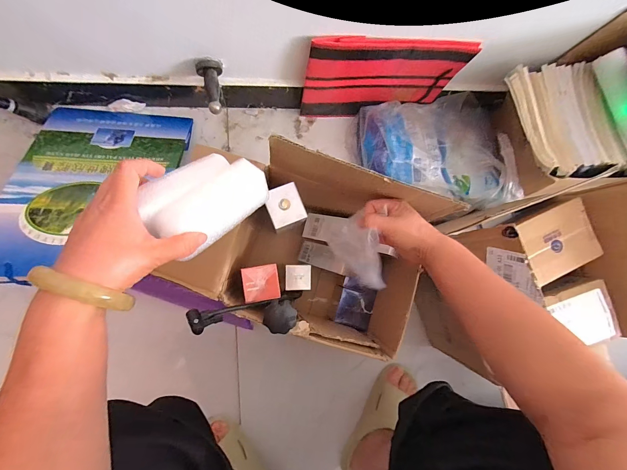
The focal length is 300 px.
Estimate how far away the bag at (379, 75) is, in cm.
55.7
